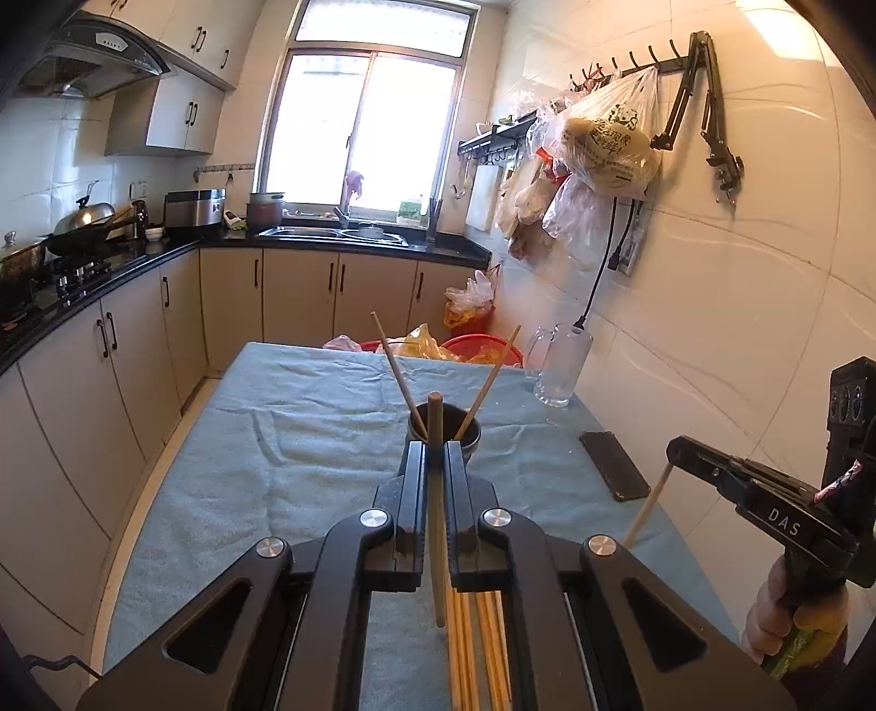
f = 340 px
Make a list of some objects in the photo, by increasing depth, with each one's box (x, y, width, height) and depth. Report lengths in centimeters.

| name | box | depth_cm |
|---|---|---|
| black smartphone | [579, 432, 72, 70] | 45.3 |
| white plastic bag | [544, 67, 117, 133] | 50.4 |
| clear glass pitcher | [524, 324, 69, 83] | 59.7 |
| white plastic bag | [542, 174, 71, 97] | 75.0 |
| white plastic bag | [515, 168, 43, 57] | 97.6 |
| yellow plastic bag | [376, 324, 85, 38] | 99.1 |
| white plastic bag | [322, 335, 40, 17] | 102.2 |
| silver rice cooker | [164, 189, 62, 43] | 117.7 |
| white plastic bag | [446, 270, 47, 44] | 137.6 |
| metal sink | [260, 226, 148, 21] | 149.1 |
| brown pot | [246, 194, 37, 37] | 153.5 |

